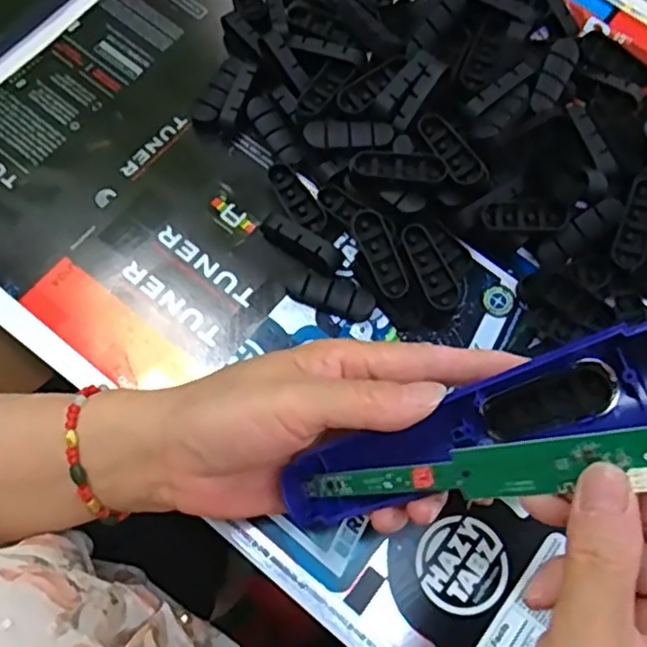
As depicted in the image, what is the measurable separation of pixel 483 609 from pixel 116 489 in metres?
0.17

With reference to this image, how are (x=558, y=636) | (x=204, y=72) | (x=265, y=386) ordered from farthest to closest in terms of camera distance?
(x=204, y=72) > (x=265, y=386) > (x=558, y=636)

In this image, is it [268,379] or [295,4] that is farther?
[295,4]

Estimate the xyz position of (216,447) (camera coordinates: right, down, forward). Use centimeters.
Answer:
(-4.0, 4.7, 24.8)

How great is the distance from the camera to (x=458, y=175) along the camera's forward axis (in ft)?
1.15

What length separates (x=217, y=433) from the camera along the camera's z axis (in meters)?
0.25

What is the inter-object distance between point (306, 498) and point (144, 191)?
20.0cm

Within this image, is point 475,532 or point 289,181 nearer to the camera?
point 475,532

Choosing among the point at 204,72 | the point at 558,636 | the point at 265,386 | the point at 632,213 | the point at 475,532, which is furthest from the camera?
the point at 204,72

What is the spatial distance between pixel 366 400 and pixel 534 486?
66mm

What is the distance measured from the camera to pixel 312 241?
34.7 cm

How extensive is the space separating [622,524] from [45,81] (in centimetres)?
38.0

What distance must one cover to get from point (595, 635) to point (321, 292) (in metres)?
0.20

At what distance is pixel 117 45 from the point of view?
0.41m

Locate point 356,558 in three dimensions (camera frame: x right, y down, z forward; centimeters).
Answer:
(1.6, 11.1, 31.1)

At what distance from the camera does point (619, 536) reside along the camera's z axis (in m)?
0.20

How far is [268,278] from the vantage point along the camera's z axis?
1.160ft

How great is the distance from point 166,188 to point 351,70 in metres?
0.12

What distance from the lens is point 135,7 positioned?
42.0cm

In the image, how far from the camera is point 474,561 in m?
0.31

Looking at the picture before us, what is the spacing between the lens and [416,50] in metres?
0.37

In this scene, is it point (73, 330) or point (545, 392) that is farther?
point (73, 330)

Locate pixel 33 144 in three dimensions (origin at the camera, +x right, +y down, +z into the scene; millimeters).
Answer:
(-167, -103, 380)
